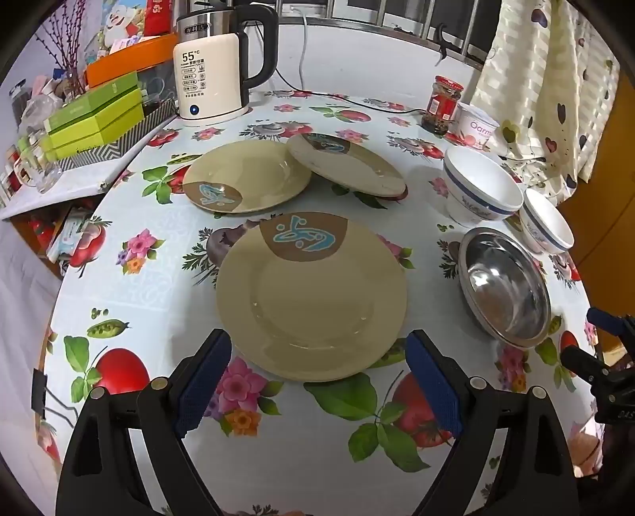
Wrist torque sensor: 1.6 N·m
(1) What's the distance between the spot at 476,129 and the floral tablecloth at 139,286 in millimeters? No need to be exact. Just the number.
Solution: 656
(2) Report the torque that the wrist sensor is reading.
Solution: The wrist torque sensor reads 1.6 N·m.
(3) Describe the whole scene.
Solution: A table with a fruit and flower patterned cloth holds three beige plates with brown and blue designs, two white bowls and a shiny metal bowl. A cream and black kettle, a jar and a small cup stand near the back, with colourful boxes on a white surface to the left. Black gripper jaws reach in from the bottom, and part of another black device shows at the right edge.
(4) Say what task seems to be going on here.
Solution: Sorting or stacking dishes
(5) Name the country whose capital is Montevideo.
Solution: Uruguay
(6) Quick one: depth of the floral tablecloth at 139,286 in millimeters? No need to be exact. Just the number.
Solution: 180
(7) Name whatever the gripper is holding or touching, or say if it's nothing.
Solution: Nothing
